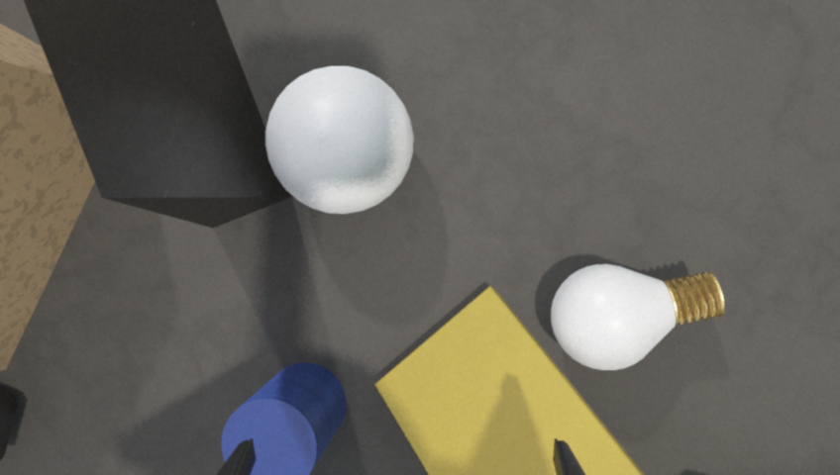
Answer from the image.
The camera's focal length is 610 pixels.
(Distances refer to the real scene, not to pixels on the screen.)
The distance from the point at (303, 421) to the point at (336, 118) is 0.08 m.
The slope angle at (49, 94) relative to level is 90 degrees.
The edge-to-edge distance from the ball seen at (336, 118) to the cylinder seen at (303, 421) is 0.05 m.
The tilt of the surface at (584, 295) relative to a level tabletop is 46 degrees.
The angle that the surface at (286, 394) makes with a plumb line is 0 degrees.
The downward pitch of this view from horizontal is 83 degrees.
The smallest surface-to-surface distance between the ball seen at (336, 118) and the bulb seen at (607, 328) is 0.06 m.
